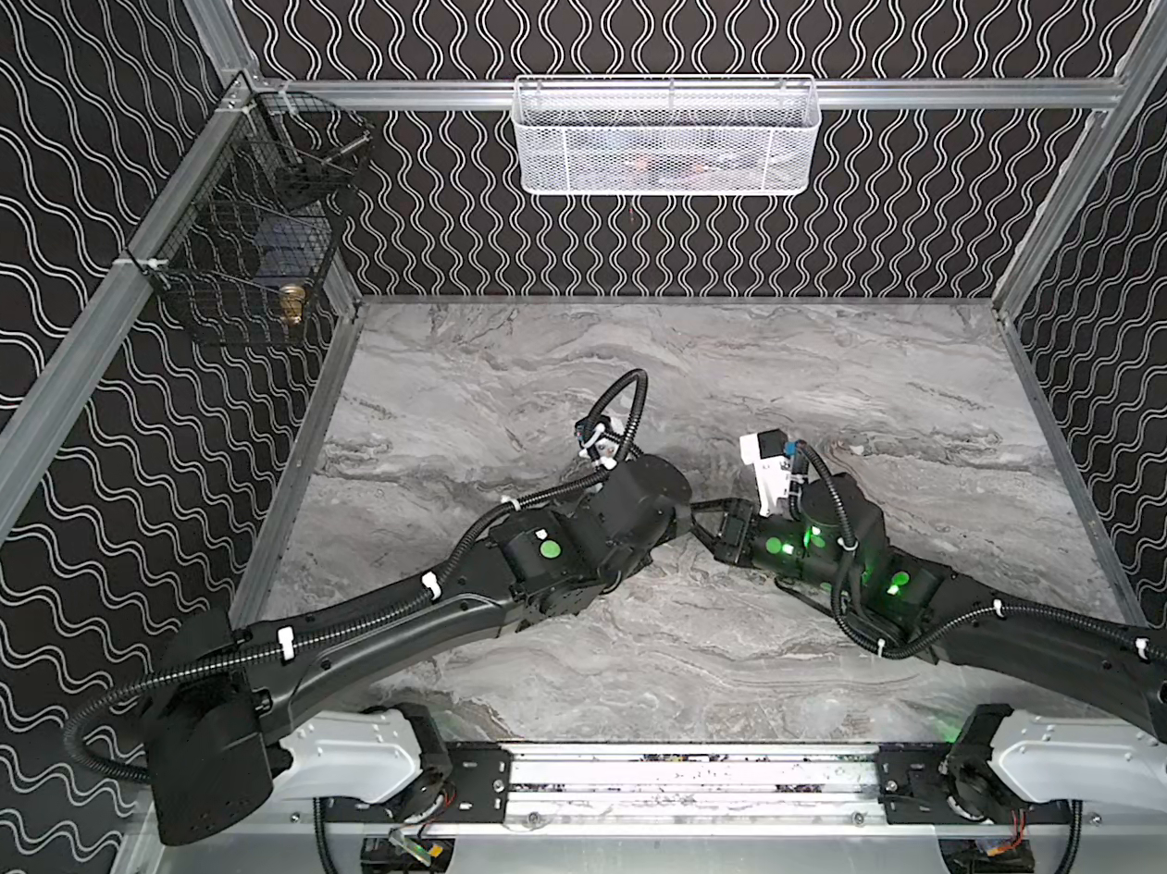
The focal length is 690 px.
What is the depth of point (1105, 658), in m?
0.480
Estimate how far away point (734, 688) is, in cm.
82.9
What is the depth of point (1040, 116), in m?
0.990
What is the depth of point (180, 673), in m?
0.402
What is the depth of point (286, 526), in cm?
98.4
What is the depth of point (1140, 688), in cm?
45.6
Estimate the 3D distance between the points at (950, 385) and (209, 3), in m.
1.159
